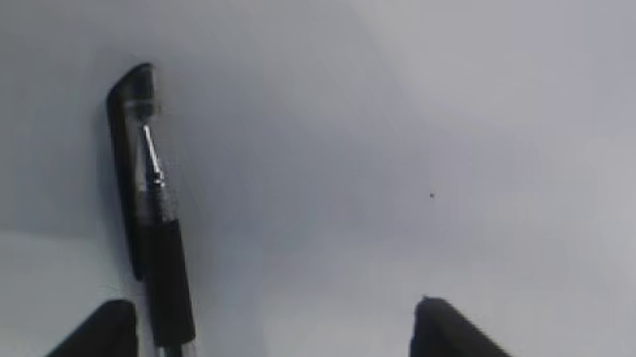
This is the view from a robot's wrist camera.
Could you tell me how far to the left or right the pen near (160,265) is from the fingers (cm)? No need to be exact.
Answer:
Left: 3 cm
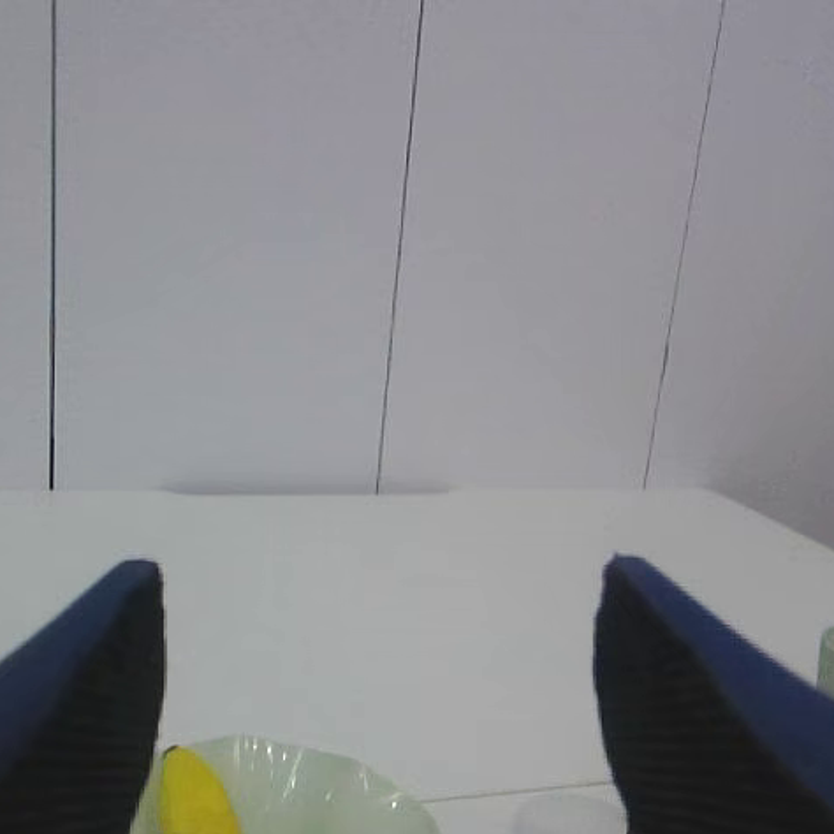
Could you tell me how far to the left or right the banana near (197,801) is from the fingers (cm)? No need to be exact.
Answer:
Left: 9 cm
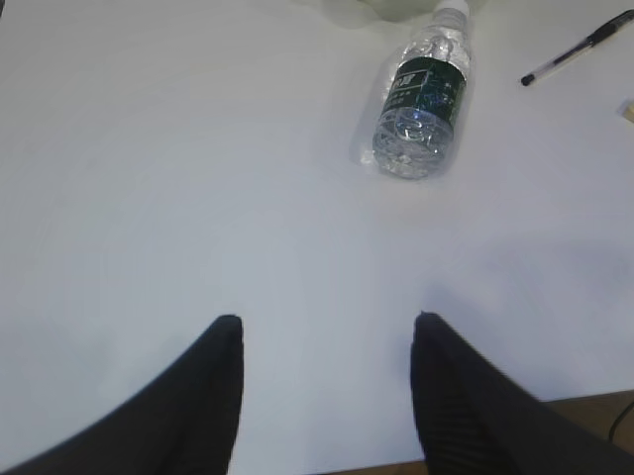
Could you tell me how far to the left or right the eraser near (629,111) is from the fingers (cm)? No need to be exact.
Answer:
Right: 27 cm
